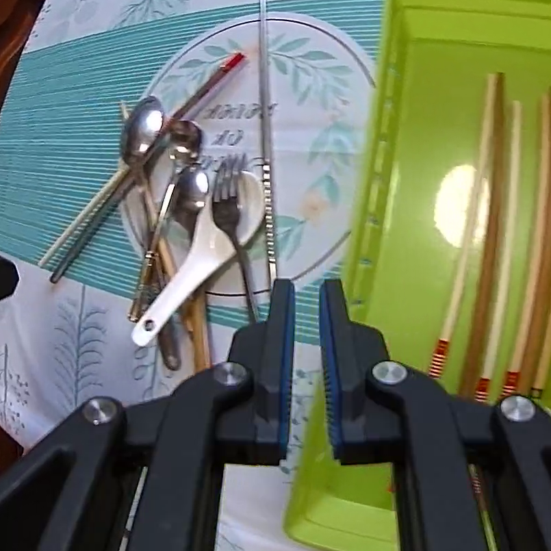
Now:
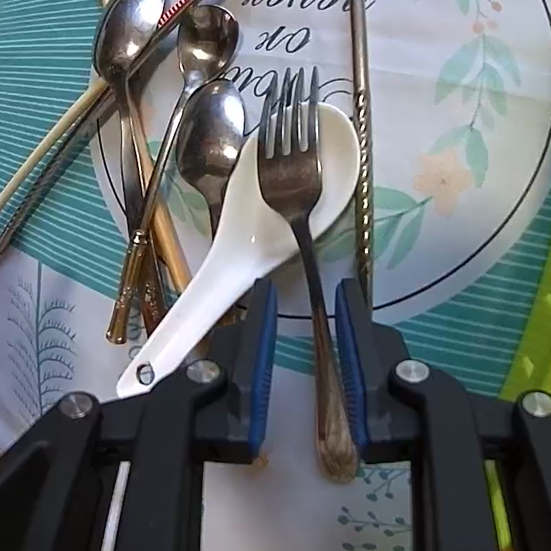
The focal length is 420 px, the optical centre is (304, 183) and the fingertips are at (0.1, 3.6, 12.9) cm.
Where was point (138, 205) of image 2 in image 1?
[148, 238]
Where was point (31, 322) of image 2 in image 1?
[75, 326]
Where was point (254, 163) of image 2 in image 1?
[210, 207]
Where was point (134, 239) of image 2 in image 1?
[146, 257]
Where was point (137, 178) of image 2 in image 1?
[148, 222]
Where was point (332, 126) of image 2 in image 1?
[250, 183]
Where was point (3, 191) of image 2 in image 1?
[57, 241]
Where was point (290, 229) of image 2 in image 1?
[230, 241]
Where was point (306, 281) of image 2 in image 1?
[240, 271]
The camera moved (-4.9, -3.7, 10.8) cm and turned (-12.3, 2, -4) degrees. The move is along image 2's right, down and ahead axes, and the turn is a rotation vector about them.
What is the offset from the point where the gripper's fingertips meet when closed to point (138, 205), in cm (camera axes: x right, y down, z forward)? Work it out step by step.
In image 1: (148, 238)
Lens distortion: small
Corrected for the turn = (148, 238) rotated by (12.3, -2, 4) degrees = (131, 136)
Disparity in y = 136 - 205 = -69 px
Pixels from centre = 136 - 183 = -47 px
Depth = (focal length * move down - pixels from centre * move ahead) / disparity = (420 * (-3.7) - (-47) * 10.8) / (-69) = (-1554 - (-507.6)) / (-69) = -1046.4 / (-69) = 15.2 cm
Right of the camera ≈ -6.3 cm
Down from the camera ≈ 0.9 cm
From the fingertips = (right, down, depth) - fingertips = (-6.3, 0.9, 15.2) - (0.1, 3.6, 12.9) = (-6.4, -2.7, 2.3) cm
Between the fingers? no
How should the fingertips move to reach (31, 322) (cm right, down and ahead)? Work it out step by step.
In image 1: (75, 326)
Lens distortion: large, but it mostly cancels out here
Corrected for the turn = (75, 326) rotated by (12.3, -2, 4) degrees = (60, 217)
Disparity in y = 217 - 322 = -105 px
Pixels from centre = 217 - 183 = 34 px
Depth = (focal length * move down - pixels from centre * move ahead) / disparity = (420 * (-3.7) - 34 * 10.8) / (-105) = (-1554 - 367.2) / (-105) = -1921.2 / (-105) = 18.3 cm
Right of the camera ≈ -14.8 cm
Down from the camera ≈ 7.5 cm
From the fingertips = (right, down, depth) - fingertips = (-14.8, 7.5, 18.3) - (0.1, 3.6, 12.9) = (-14.9, 3.9, 5.4) cm
Between the fingers? no
